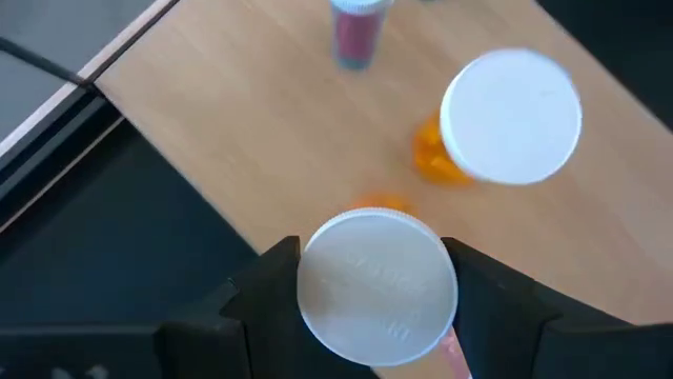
Query: To approach the orange bottle near (x=503, y=124) from its side facing away from the gripper, should you come in from the left or right, in the camera's view?
Result: right
Query: To line the orange bottle near (x=503, y=124) up horizontally with the pink bottle near (x=357, y=34) in the image, which way should it slide, right or left?
Result: left
